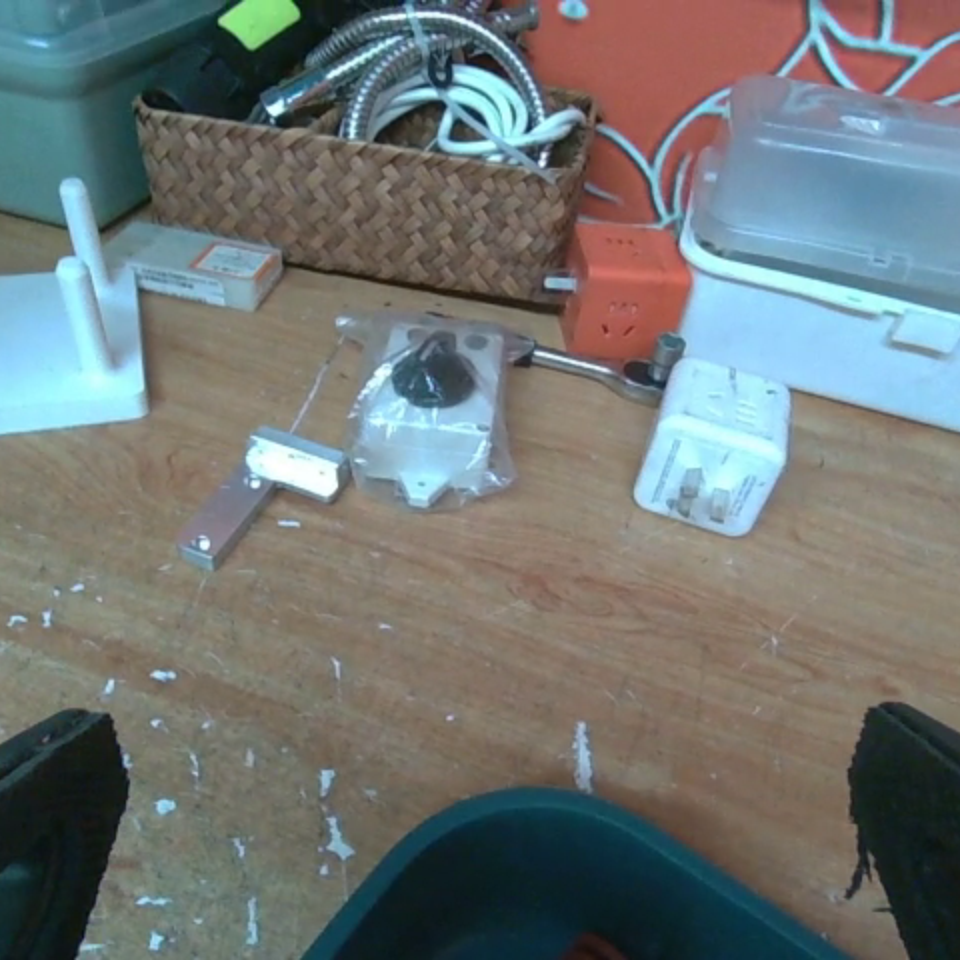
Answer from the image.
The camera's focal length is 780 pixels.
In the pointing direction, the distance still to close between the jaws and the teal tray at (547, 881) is 68 millimetres.
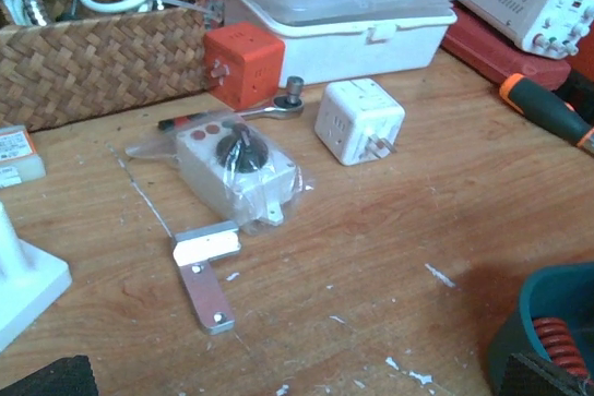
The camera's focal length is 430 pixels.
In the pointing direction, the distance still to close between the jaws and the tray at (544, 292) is 153 millimetres.
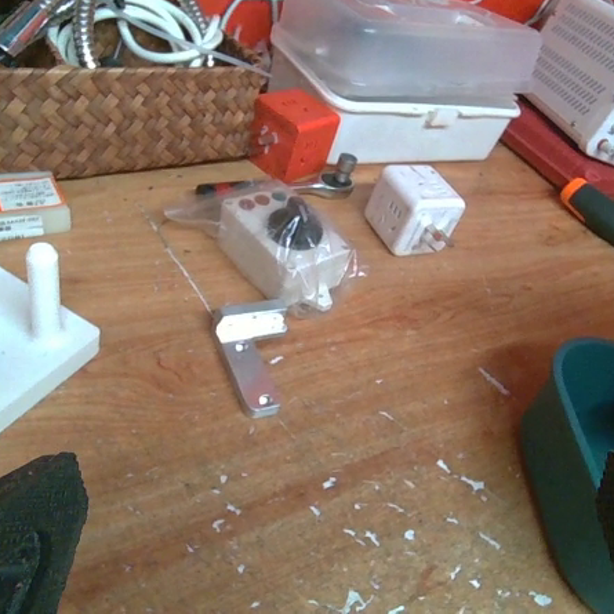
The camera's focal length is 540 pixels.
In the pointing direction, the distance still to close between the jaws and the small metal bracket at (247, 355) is 203 millimetres.
